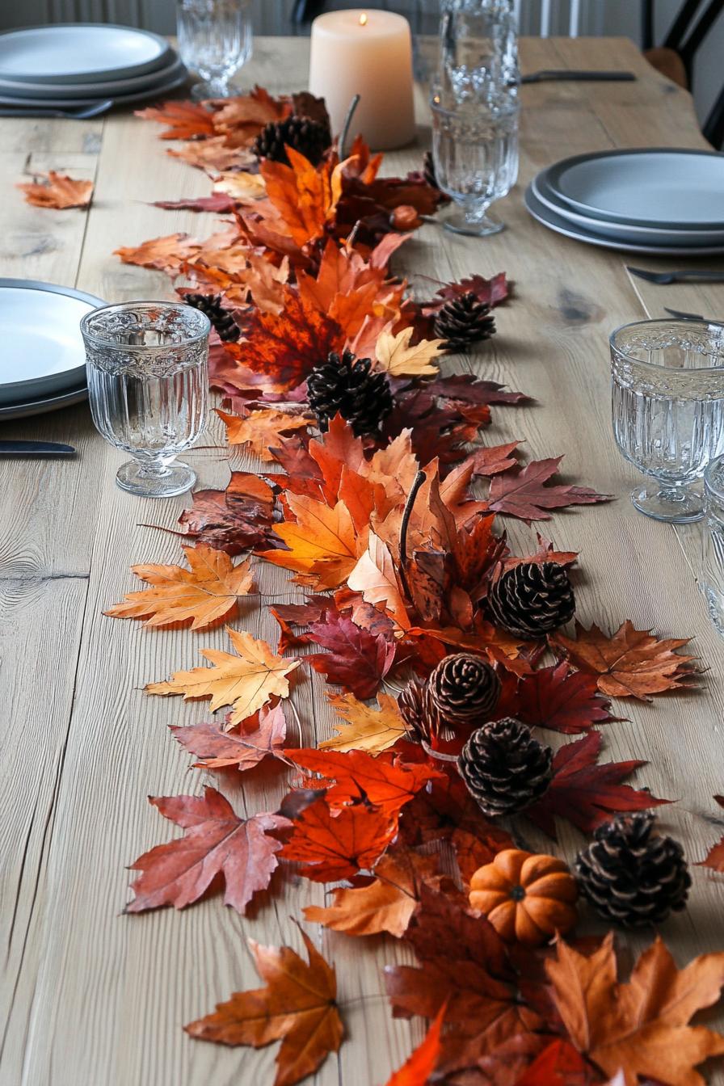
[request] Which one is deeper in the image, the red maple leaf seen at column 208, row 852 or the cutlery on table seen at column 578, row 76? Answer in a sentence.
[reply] The cutlery on table is more distant.
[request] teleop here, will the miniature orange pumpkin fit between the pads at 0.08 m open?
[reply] yes
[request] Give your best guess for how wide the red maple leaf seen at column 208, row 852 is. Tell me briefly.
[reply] Close to 0.086 m.
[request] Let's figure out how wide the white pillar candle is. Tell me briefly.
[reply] Approximately 0.111 m.
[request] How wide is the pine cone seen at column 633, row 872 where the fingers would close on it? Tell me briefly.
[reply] Somewhere near 0.055 m.
